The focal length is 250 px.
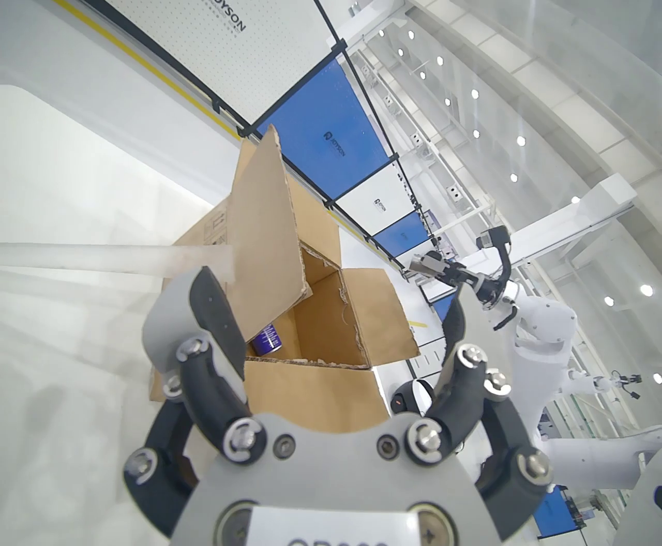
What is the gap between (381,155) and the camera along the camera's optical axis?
2727 millimetres

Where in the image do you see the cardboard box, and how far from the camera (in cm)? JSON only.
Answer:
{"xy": [310, 393], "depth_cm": 29.4}

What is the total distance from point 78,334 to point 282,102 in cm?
226.9

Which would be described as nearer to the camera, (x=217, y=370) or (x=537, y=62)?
(x=217, y=370)

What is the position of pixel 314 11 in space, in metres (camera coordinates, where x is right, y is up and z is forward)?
(-0.139, 1.769, 1.559)

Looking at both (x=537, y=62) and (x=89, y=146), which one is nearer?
(x=89, y=146)

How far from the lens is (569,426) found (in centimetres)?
482.8

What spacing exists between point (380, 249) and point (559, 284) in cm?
440.6

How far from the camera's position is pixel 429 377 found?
285.6cm

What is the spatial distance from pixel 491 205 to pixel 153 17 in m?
6.298

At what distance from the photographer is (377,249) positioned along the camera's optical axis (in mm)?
4464

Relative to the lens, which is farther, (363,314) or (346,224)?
(346,224)

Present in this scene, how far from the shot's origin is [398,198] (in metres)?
3.391

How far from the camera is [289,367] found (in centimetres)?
28.9

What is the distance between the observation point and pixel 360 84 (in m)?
2.041

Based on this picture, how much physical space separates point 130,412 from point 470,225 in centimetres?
658.3

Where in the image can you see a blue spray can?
(267, 339)

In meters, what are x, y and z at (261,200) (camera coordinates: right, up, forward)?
(-0.075, 0.075, 0.254)

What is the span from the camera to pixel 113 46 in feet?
4.478
